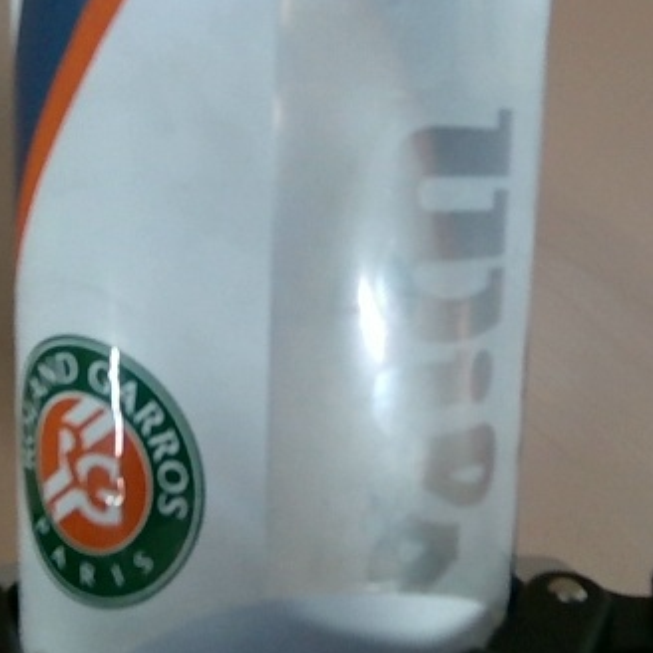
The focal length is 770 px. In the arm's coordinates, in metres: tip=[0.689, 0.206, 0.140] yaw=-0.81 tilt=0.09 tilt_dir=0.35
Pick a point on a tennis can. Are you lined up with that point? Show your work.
Tennis can: pixel (285, 198)
Where the gripper would land: (288, 363)
Offset right in the picture ≈ 0.003 m
Offset up in the picture ≈ 0.064 m
Picture right, in the arm's axes = (cos(yaw), sin(yaw)) = (cos(-0.81), sin(-0.81)) = (0.689, -0.724)
Picture up, in the arm's axes = (-sin(yaw), cos(yaw)) = (0.724, 0.689)
Move = offset right × picture right + offset up × picture up = 0.003 × (0.689, -0.724) + 0.064 × (0.724, 0.689) = (0.048, 0.042) m
Target = tip + move = (0.689, 0.206) + (0.048, 0.042) = (0.737, 0.248) m
Length of the move = √(0.048² + 0.042²) = 0.064 m
Lined up (within 0.02 m)? 0.064 ≥ 0.02, so no
